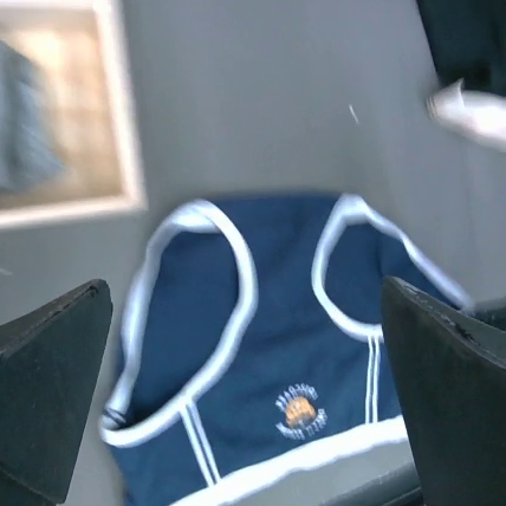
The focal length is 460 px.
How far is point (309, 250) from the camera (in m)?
0.348
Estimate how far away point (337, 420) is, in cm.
35.9
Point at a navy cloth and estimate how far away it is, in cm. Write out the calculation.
Location: (290, 391)
Endpoints: (284, 196), (284, 474)
Span in the image = 474 − 196 = 278 px
Physical span ≈ 20.7 cm
Distance from the camera = focal length × physical span ÷ span in the image = 460 × 20.7 ÷ 278 = 34.3 cm
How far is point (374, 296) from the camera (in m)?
0.373
